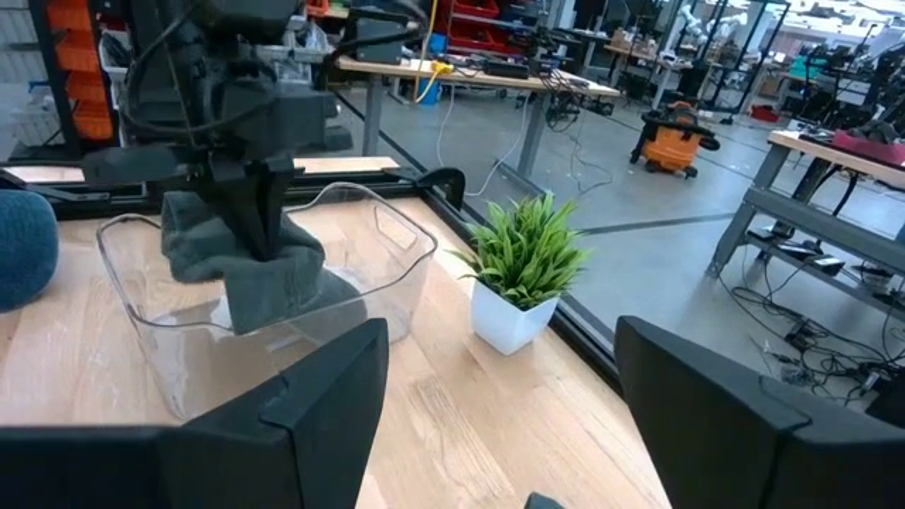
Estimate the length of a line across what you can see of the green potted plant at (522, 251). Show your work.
Real size ≈ 15.6 cm
Edges: (475, 330), (552, 202)
Size in pixels = √((552 − 475)² + (330 − 202)²) = 149 px
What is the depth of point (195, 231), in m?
0.338
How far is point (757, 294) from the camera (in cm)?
247.2
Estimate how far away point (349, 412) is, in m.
0.079
